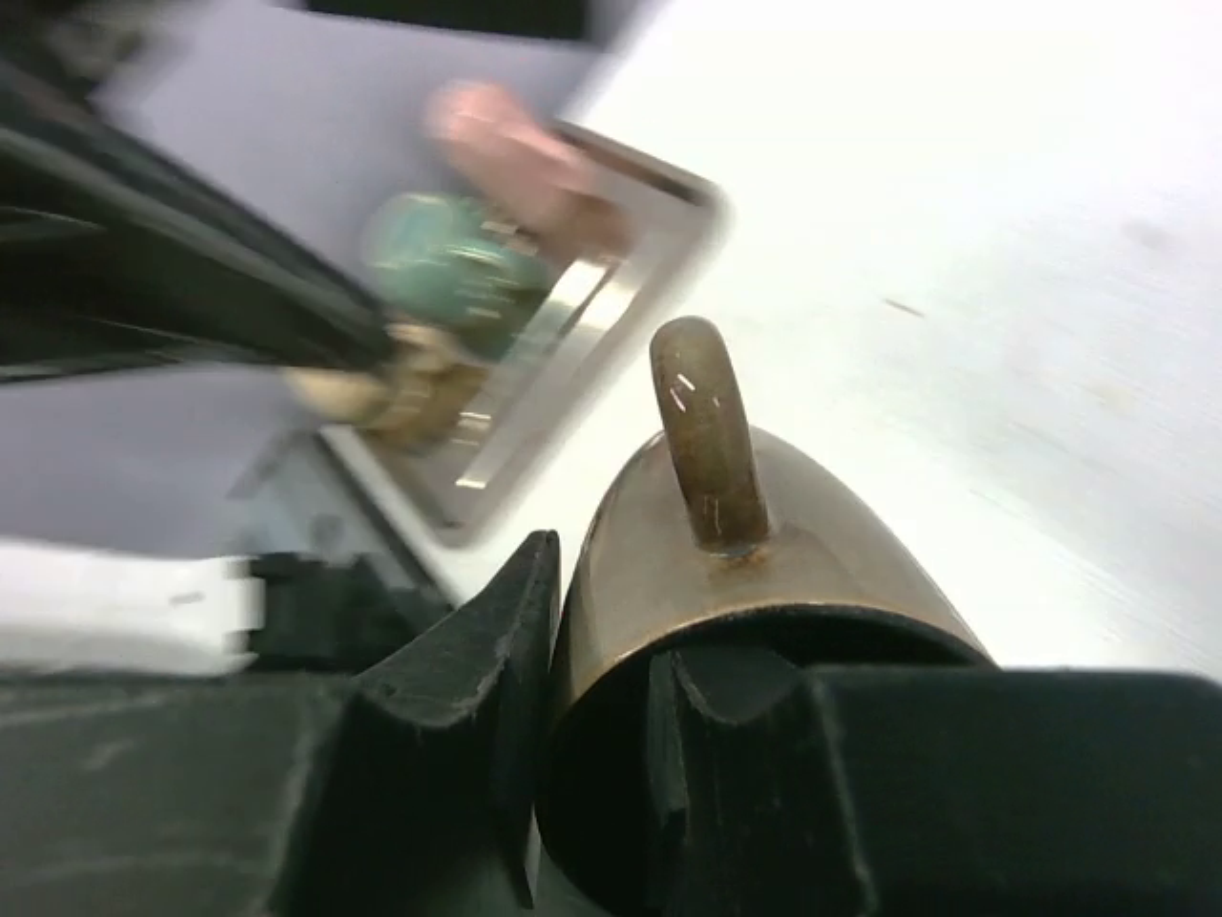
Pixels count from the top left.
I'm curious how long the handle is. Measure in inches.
1.2 in
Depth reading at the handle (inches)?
3.5 in
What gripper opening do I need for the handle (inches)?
0.4 in
